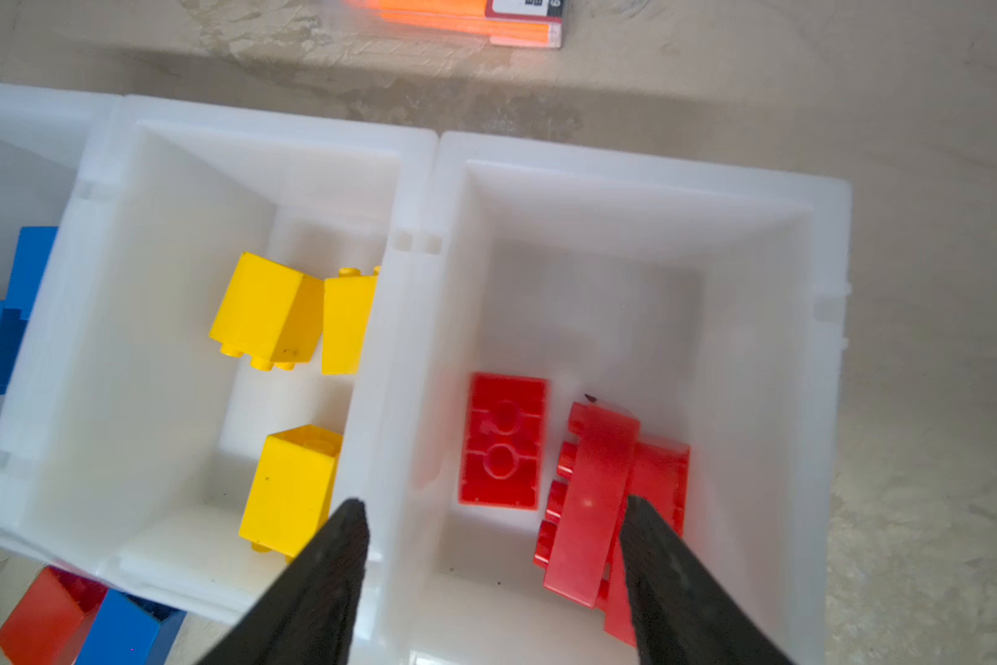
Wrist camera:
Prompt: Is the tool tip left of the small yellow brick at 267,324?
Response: No.

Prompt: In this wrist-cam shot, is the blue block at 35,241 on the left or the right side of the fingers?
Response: The blue block at 35,241? left.

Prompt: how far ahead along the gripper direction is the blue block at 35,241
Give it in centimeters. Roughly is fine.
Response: Still 13 centimeters.

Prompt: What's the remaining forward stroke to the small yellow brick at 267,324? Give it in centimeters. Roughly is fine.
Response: I'd say 9 centimeters.

